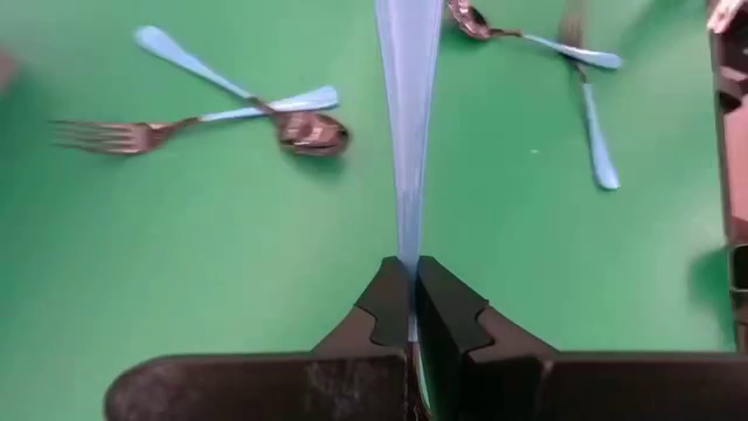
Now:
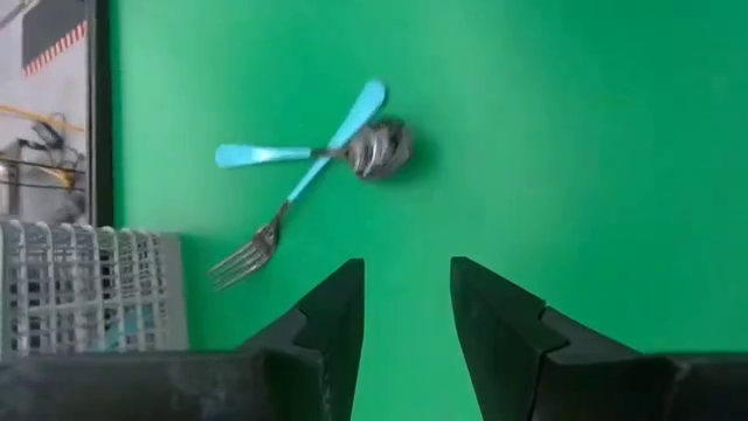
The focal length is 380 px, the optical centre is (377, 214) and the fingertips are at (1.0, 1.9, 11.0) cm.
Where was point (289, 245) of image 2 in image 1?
[168, 154]
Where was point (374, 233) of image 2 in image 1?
[268, 191]
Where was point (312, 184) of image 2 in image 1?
[231, 120]
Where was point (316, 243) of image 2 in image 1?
[198, 167]
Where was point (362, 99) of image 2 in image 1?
[318, 93]
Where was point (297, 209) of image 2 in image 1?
[199, 130]
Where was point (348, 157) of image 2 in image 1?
[276, 120]
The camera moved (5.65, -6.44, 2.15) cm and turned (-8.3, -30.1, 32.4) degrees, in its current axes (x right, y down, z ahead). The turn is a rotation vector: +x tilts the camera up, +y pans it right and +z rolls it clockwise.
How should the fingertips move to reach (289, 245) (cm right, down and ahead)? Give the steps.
In image 1: (168, 154)
Lens distortion: small
With the camera's turn undone = (168, 154) rotated by (8.3, 30.1, -32.4) degrees = (362, 166)
Disparity in y = 166 - 245 = -79 px
Pixels from centre = 166 - 214 = -48 px
Depth = (focal length * move down - pixels from centre * move ahead) / disparity = (380 * (-6.44) - (-48) * 2.15) / (-79) = (-2447.2 - (-103.2)) / (-79) = -2344 / (-79) = 29.7 cm
Right of the camera = (x - centre x) * depth / focal length = (289 - 377) * 29.7 / 380 = -6.9 cm
Down from the camera = (y - centre y) * depth / focal length = (245 - 214) * 29.7 / 380 = 2.4 cm
From the fingertips = (right, down, depth) - fingertips = (-6.9, 2.4, 29.7) - (1.0, 1.9, 11.0) = (-7.9, 0.5, 18.7) cm
Would closing now pinch that exact spot? no
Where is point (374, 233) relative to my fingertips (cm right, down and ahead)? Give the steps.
In image 1: (268, 191)
Lens distortion: small
With the camera's turn undone = (268, 191) rotated by (8.3, 30.1, -32.4) degrees = (451, 144)
Disparity in y = 144 - 233 = -89 px
Pixels from centre = 144 - 214 = -70 px
Depth = (focal length * move down - pixels from centre * move ahead) / disparity = (380 * (-6.44) - (-70) * 2.15) / (-89) = (-2447.2 - (-150.5)) / (-89) = -2296.7 / (-89) = 25.8 cm
Right of the camera = (x - centre x) * depth / focal length = (374 - 377) * 25.8 / 380 = -0.2 cm
Down from the camera = (y - centre y) * depth / focal length = (233 - 214) * 25.8 / 380 = 1.3 cm
From the fingertips = (right, down, depth) - fingertips = (-0.2, 1.3, 25.8) - (1.0, 1.9, 11.0) = (-1.2, -0.6, 14.8) cm
Would closing now pinch that exact spot? no
